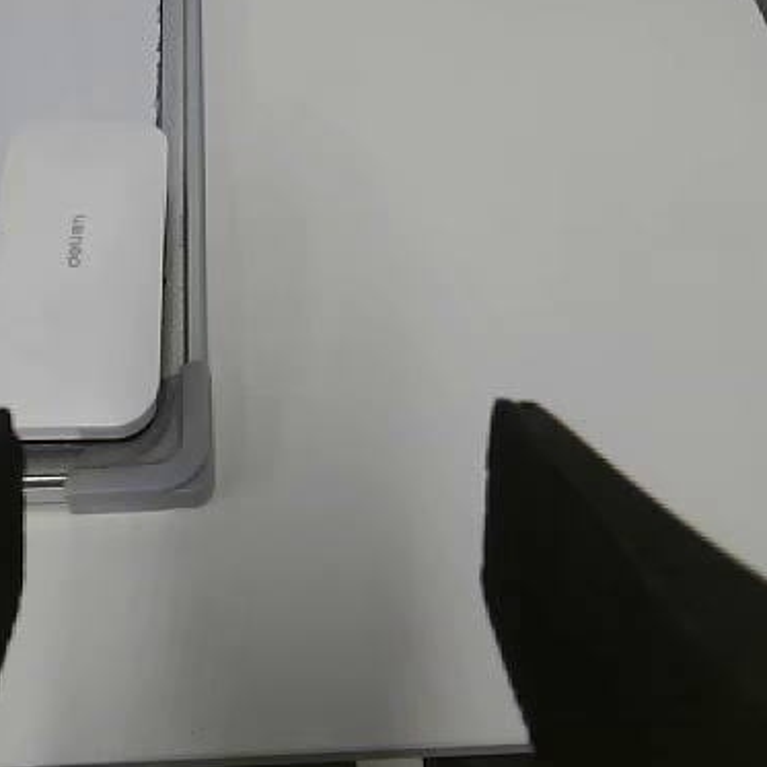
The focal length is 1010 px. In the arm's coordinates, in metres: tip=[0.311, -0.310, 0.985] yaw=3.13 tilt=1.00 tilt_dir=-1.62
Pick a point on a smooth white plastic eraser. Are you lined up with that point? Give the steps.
Smooth white plastic eraser: pixel (66, 350)
Spot straight below the gripper: (207, 739)
Gap right in the picture ~ -0.048 m
Gap up in the picture ~ 0.113 m
Picture right, in the arm's axes = (cos(yaw), sin(yaw)) = (cos(3.13), sin(3.13)) = (-1.000, 0.012)
Picture up, in the arm's axes = (-sin(yaw), cos(yaw)) = (-0.012, -1.000)
Move = gap right * picture right + gap up * picture up = -0.048 * (-1.000, 0.012) + 0.113 * (-0.012, -1.000) = (0.047, -0.114) m
Goal = tip + move = (0.311, -0.310) + (0.047, -0.114) = (0.358, -0.424) m
Length of the move = sqrt(0.047**2 + (-0.114)**2) = 0.123 m
Lined up (within 0.02 m)? 0.123 >= 0.02, so no
